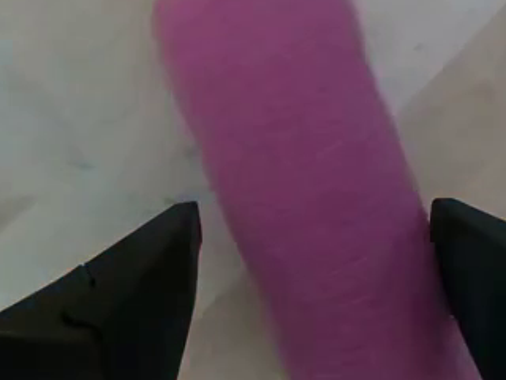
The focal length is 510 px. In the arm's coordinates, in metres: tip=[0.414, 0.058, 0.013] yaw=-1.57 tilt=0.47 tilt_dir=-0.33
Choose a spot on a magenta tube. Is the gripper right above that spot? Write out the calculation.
Magenta tube: at (304, 186)
Spot straight below the gripper: (317, 216)
Gap right in the image ~ -0.004 m
Gap up in the image ~ 0.006 m
Image right, in the arm's axes = (cos(yaw), sin(yaw)) = (cos(-1.57), sin(-1.57)) = (0.001, -1.000)
Image up, in the arm's axes = (-sin(yaw), cos(yaw)) = (1.000, 0.001)
Move = gap right * image right + gap up * image up = -0.004 * (0.001, -1.000) + 0.006 * (1.000, 0.001) = (0.006, 0.004) m
Target = tip + move = (0.414, 0.058) + (0.006, 0.004) = (0.420, 0.062) m
Distance to move = sqrt(0.006**2 + 0.004**2) = 0.007 m
Lined up (within 0.02 m)? 0.007 < 0.02, so yes
